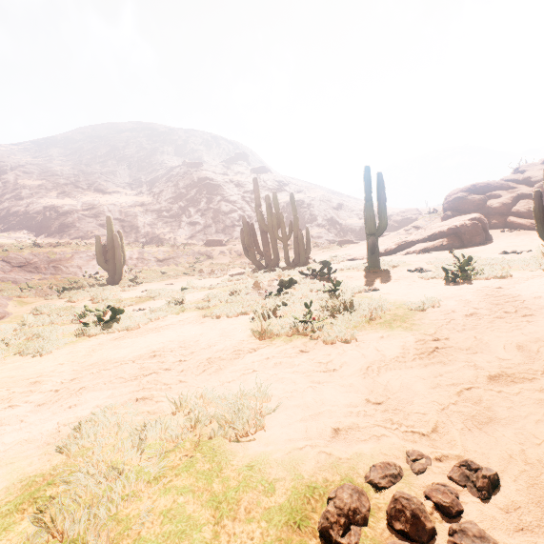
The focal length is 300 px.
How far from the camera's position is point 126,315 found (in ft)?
25.4

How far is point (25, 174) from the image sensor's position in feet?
206

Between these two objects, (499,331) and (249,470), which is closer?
(249,470)

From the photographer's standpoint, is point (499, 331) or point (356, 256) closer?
point (499, 331)

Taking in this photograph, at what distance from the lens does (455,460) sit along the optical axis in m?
1.63

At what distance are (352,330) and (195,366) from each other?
2119 millimetres

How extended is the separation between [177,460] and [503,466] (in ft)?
6.19

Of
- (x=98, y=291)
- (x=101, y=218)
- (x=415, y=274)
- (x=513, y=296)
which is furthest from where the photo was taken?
(x=101, y=218)

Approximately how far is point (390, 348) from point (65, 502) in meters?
2.99

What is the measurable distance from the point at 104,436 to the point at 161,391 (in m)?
0.77

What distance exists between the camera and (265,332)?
4455mm

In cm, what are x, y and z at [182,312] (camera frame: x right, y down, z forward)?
(-222, 102, 771)

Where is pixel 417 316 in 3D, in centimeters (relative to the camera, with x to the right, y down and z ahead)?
(215, 66, 441)

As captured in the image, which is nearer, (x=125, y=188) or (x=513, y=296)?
(x=513, y=296)

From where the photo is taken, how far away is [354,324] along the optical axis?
14.4ft

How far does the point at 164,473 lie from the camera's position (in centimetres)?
190

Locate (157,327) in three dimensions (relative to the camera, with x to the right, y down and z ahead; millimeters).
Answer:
(-2305, 1115, 6295)

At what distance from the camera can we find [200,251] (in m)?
31.4

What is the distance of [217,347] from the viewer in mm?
4383

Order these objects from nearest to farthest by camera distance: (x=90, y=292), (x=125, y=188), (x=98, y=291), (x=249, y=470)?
(x=249, y=470), (x=90, y=292), (x=98, y=291), (x=125, y=188)

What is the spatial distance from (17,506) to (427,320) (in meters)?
4.35

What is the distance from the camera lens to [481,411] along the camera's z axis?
204 centimetres

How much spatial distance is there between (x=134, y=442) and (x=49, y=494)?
0.52m
